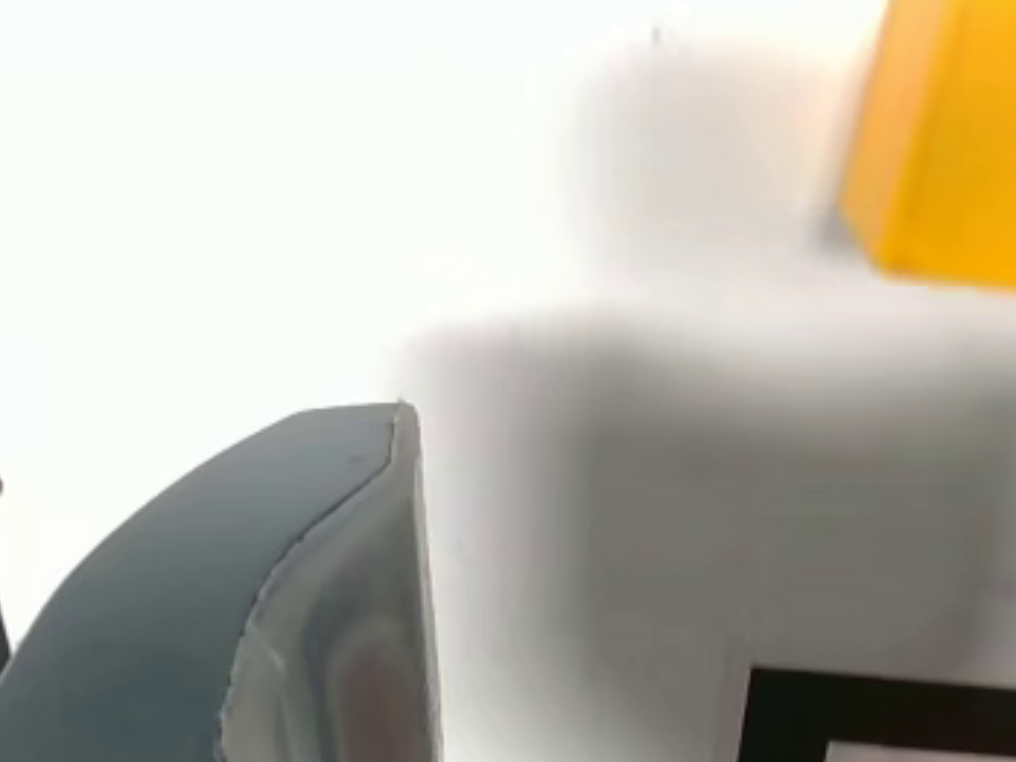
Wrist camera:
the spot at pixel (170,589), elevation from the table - 131 mm
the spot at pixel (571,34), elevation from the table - 0 mm
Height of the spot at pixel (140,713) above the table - 144 mm
